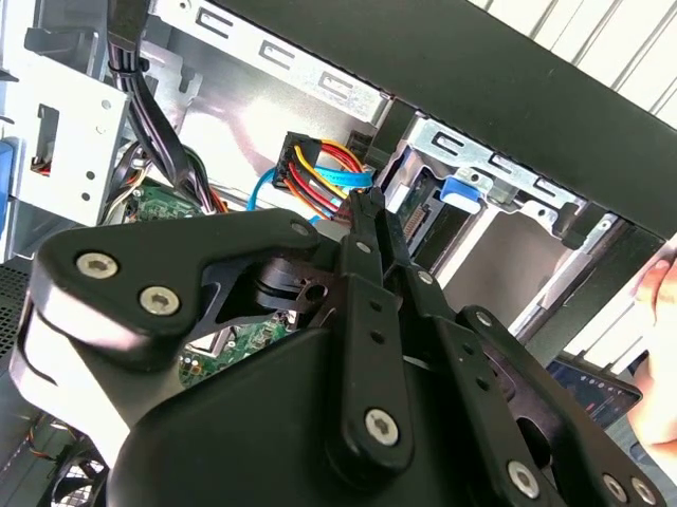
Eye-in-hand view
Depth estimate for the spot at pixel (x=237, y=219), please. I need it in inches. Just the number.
4.1
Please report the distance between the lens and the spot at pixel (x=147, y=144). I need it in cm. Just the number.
21.4
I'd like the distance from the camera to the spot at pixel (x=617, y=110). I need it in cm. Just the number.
14.8
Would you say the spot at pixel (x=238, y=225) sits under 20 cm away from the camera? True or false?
true
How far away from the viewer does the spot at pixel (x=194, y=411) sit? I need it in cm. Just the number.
6.1
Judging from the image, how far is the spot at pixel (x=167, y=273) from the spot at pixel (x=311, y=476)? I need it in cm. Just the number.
4.3
